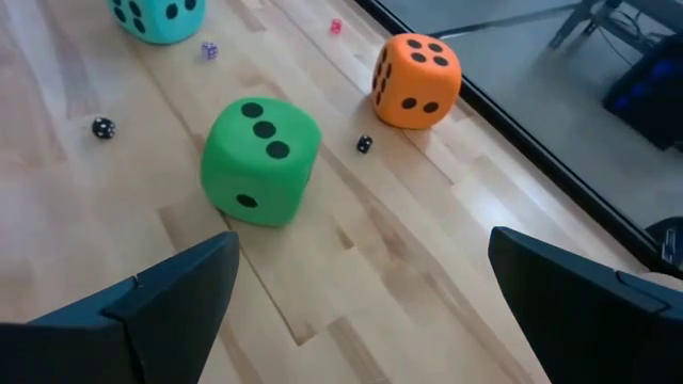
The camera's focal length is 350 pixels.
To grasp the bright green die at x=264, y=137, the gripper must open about 7.7 cm.
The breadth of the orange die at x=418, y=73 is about 9.7 cm.
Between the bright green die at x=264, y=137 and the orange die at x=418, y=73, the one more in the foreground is the bright green die.
